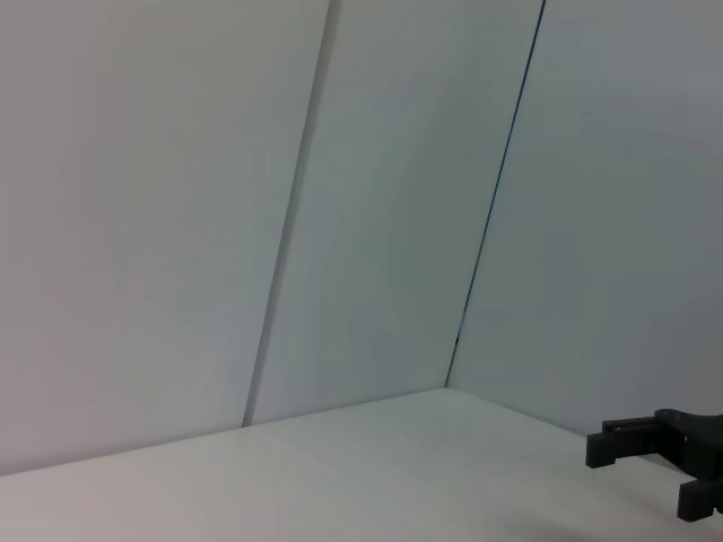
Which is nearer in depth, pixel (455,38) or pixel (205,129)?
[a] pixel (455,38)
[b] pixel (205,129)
[b] pixel (205,129)

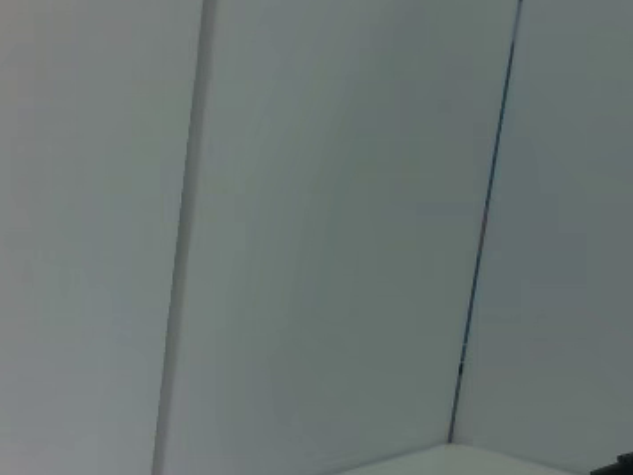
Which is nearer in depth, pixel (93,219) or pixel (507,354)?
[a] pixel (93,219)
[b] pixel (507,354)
[a] pixel (93,219)

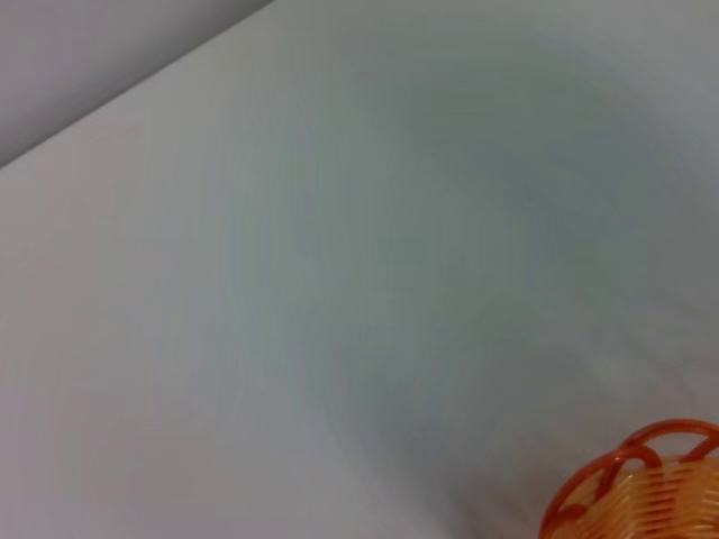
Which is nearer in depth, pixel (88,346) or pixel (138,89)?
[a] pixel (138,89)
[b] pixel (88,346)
[b] pixel (88,346)

